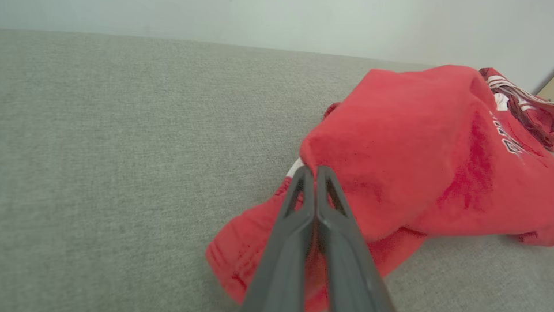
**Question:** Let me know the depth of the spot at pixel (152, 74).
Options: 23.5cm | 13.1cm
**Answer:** 23.5cm

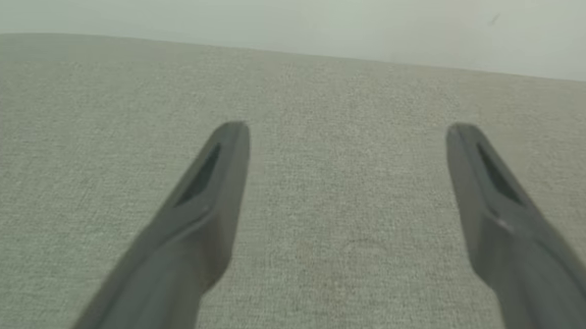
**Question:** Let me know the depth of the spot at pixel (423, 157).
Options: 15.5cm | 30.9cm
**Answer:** 30.9cm

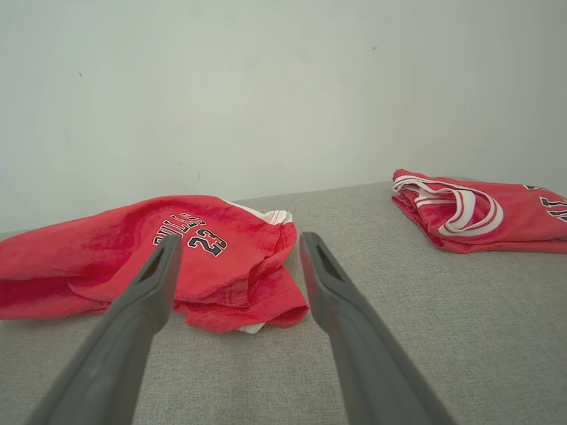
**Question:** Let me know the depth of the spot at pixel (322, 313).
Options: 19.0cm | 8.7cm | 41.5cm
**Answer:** 8.7cm

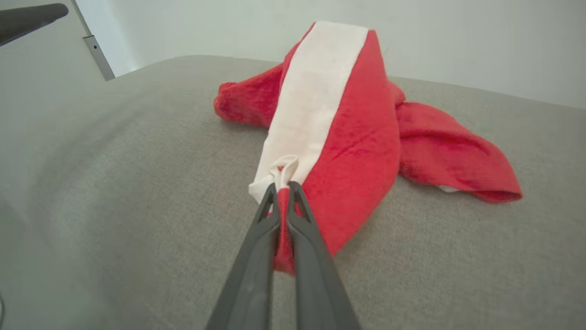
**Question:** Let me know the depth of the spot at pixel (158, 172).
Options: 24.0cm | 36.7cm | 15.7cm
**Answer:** 24.0cm

